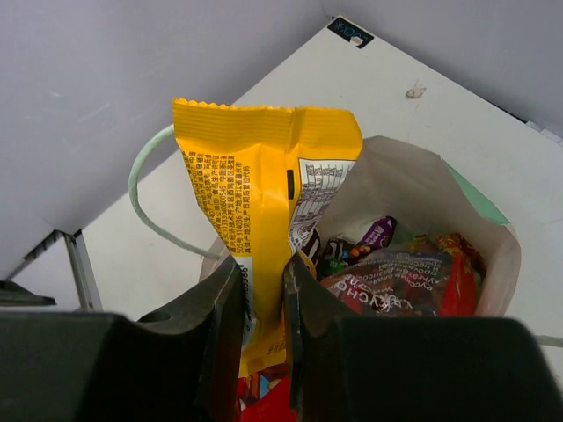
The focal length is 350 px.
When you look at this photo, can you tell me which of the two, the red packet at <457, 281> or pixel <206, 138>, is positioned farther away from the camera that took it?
the red packet at <457, 281>
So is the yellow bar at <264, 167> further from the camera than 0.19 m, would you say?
no
